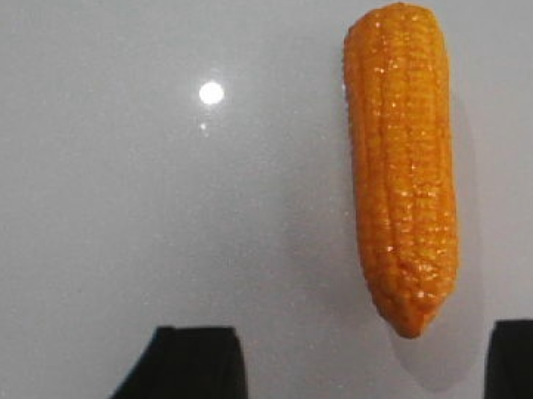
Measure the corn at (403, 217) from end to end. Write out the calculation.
Actual span: about 13.2 cm
Edges: (392, 5), (410, 337)
Apparent span = sqrt((410 - 392)^2 + (337 - 5)^2) = 332 px
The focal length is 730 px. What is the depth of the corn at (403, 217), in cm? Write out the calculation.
Depth = focal length * actual span / apparent span = 730 * 13.2 / 332 = 29.0 cm
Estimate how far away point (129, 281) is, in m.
0.302
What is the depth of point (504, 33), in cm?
33.9
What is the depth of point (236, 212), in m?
0.312
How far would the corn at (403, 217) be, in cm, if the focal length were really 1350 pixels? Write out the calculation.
Depth = focal length * actual span / apparent span = 1350 * 13.2 / 332 = 53.7 cm
